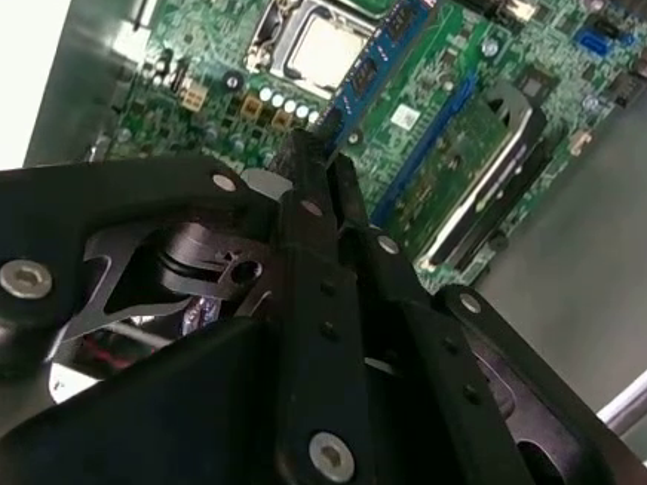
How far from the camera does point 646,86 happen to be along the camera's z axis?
12.45 inches

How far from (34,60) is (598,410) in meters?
0.250

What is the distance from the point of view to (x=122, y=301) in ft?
0.347

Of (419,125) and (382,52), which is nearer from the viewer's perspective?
(382,52)

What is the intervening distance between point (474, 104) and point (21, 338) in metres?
0.270

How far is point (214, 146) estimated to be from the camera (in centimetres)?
33.4

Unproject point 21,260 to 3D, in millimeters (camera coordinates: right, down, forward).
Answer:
(-39, 2, 73)

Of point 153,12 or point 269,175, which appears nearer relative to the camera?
point 269,175

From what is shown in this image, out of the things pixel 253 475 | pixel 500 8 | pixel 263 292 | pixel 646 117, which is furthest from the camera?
pixel 646 117

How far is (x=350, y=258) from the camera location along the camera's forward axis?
12.8 cm

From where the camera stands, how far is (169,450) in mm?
66

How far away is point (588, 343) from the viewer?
0.287 metres

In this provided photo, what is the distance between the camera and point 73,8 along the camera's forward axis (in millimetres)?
161

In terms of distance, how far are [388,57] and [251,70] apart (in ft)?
0.567

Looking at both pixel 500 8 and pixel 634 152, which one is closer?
pixel 500 8

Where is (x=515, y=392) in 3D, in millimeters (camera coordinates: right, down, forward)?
(35, 27, 112)

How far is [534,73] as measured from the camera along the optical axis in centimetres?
32.0

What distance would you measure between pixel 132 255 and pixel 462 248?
0.291 meters

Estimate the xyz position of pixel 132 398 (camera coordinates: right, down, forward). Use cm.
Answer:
(-2.3, 1.8, 6.9)

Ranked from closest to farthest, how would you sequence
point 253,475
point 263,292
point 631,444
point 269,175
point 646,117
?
point 253,475 < point 263,292 < point 269,175 < point 631,444 < point 646,117

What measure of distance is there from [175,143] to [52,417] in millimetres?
287

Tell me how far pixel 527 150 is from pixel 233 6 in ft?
0.525

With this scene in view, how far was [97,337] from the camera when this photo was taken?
0.227m
